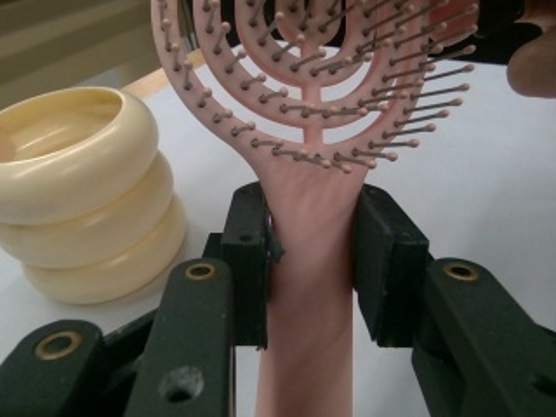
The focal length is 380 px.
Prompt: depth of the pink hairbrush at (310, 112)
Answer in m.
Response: 0.081 m

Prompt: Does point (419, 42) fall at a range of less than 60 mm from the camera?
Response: no

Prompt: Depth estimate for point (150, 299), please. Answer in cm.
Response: 22.8 cm

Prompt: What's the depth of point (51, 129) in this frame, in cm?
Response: 23.1 cm

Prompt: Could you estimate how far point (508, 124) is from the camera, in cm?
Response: 33.5 cm

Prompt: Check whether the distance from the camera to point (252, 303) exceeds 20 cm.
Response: no

